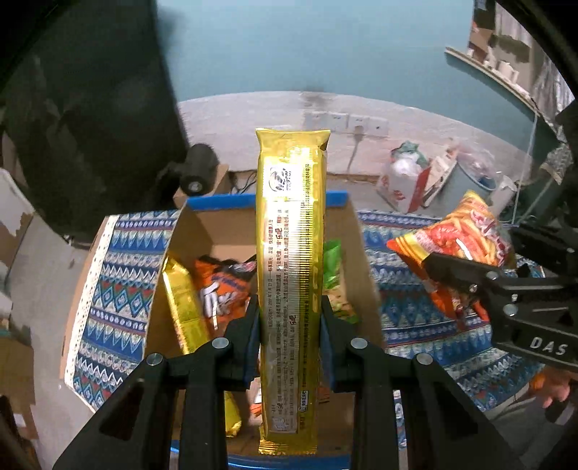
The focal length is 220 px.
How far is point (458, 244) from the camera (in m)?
0.103
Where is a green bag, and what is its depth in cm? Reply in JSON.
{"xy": [332, 267], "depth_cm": 28.7}
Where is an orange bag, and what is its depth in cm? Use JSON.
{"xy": [220, 289], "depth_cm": 24.1}
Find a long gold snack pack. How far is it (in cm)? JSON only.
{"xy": [290, 274], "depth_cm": 9.7}
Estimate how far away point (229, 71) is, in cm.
58.2
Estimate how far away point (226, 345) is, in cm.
7.6
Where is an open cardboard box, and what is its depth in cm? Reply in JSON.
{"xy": [202, 231], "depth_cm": 32.6}
